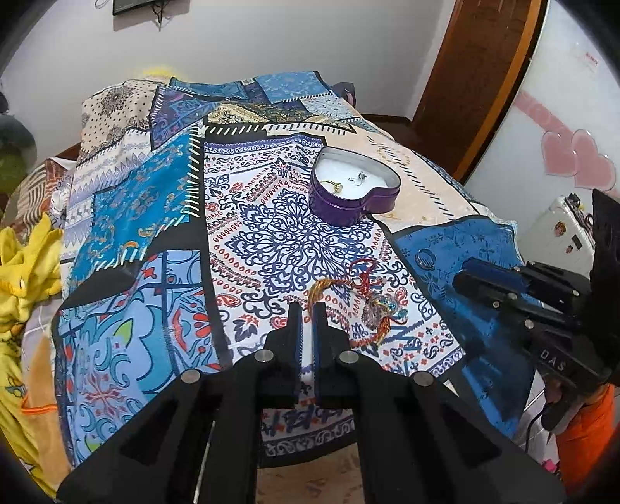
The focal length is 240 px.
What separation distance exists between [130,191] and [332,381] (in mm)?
282

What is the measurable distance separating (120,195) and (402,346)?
0.35m

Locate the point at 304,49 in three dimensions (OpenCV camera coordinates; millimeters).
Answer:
(-40, -1240, 1090)

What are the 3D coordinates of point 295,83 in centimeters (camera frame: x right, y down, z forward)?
(-4.8, -52.6, 62.0)

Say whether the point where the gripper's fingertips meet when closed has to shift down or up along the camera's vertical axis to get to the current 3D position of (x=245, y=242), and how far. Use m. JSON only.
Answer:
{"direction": "up", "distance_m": 0.041}

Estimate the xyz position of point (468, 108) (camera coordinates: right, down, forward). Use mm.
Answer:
(1219, -1093, 1293)

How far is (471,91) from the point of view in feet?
3.93

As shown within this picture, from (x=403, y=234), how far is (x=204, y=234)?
183 mm

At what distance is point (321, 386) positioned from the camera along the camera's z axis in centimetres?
7.3

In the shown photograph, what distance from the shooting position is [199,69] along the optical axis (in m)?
0.93

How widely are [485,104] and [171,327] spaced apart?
2.04 metres

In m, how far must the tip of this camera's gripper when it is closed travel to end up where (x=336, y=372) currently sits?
0.05

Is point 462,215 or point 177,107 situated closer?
point 462,215

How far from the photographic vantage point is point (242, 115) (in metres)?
0.29

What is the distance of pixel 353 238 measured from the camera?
22.0 cm

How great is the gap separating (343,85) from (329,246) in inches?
57.95

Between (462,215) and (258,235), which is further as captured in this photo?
(462,215)

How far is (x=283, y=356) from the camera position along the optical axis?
3.31 inches

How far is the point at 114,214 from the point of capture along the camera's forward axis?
206 mm

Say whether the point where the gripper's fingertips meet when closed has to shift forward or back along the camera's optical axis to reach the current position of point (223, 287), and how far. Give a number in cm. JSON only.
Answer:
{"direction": "forward", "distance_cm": 1.9}

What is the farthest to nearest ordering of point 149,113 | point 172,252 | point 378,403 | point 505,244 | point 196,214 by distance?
point 149,113, point 505,244, point 196,214, point 172,252, point 378,403

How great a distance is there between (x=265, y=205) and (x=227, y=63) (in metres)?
1.33

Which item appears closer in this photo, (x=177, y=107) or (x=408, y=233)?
(x=408, y=233)

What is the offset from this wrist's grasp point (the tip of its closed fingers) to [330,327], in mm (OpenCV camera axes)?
(9, 0, -27)

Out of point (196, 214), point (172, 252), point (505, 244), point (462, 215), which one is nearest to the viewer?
point (172, 252)

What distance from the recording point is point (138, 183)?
211 mm

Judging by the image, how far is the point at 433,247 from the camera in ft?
0.72
